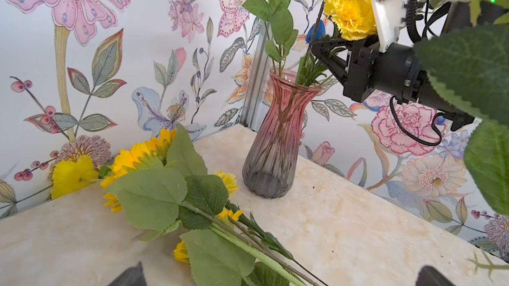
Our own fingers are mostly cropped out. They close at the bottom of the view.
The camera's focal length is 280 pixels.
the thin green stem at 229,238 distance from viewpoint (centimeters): 34.3
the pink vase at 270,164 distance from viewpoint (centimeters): 51.1
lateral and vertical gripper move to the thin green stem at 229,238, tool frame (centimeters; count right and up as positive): -6.5, -18.2
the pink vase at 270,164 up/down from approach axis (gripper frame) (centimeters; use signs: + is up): -20.2
